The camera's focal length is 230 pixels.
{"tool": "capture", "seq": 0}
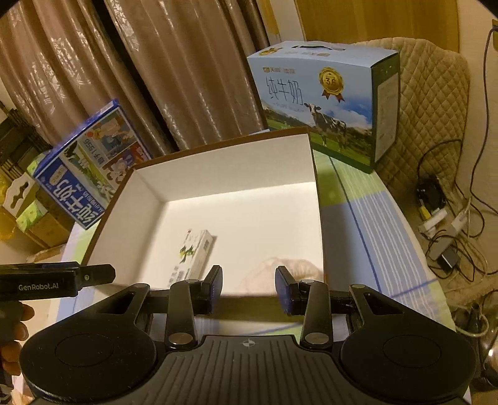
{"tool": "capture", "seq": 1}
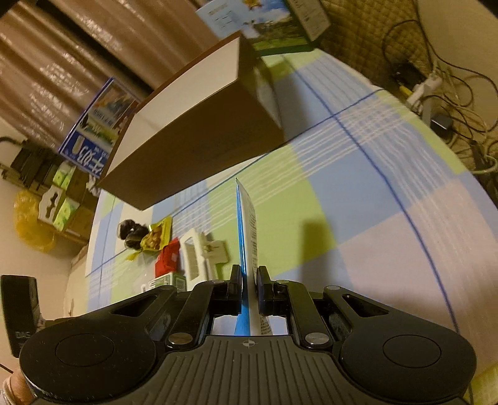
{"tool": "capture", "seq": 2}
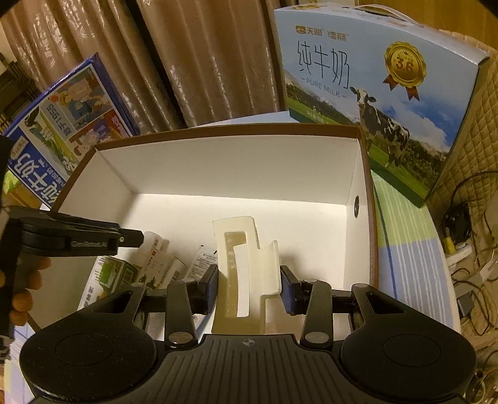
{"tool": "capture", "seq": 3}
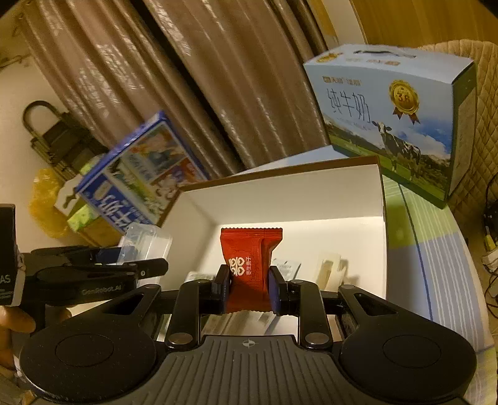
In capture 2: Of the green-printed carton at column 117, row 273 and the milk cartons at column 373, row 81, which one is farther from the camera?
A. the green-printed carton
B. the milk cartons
A
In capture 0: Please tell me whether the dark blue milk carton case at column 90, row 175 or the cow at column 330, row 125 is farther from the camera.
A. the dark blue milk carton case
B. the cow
A
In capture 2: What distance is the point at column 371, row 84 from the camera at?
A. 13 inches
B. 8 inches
B
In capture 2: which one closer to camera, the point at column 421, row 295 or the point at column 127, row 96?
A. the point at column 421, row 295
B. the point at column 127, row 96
A
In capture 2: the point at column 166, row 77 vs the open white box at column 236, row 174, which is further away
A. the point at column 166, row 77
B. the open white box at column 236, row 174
A
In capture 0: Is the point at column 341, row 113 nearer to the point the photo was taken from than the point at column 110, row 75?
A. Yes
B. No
A
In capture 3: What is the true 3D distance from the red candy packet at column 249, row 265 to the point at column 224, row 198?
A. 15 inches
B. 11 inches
B
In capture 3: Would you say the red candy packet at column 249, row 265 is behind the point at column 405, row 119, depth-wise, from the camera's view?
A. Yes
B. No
B
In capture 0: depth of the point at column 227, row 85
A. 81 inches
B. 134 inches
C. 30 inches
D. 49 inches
D
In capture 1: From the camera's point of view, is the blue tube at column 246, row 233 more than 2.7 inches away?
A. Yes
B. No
A
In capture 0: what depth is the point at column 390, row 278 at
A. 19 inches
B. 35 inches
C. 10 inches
C
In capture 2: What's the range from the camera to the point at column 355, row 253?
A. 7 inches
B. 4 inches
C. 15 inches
A
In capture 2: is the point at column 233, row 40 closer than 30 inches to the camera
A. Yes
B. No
B
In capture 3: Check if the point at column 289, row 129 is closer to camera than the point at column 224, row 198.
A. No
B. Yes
A
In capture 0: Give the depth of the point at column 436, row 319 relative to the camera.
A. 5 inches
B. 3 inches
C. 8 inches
C
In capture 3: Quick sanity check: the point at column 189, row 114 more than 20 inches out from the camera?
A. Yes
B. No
A
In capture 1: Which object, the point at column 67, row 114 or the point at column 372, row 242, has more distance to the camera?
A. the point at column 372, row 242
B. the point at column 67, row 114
B
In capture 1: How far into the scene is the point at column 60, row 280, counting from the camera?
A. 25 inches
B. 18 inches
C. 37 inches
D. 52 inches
D
